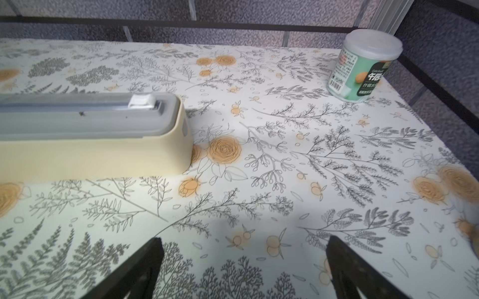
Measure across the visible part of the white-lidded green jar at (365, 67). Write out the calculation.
Actual size: about 6.4 cm
Opposite edges: (338, 56), (383, 74)
Size in pixels = sqrt((383 - 338)^2 + (74 - 56)^2) = 48 px
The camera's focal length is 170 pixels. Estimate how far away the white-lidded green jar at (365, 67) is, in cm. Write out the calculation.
Distance = focal length * actual size / size in pixels = 170 * 6.4 / 48 = 22.7 cm
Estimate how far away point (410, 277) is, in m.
0.132
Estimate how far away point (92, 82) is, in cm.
27.1
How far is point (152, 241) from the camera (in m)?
0.086
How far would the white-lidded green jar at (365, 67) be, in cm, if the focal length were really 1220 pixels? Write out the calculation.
Distance = focal length * actual size / size in pixels = 1220 * 6.4 / 48 = 162.7 cm
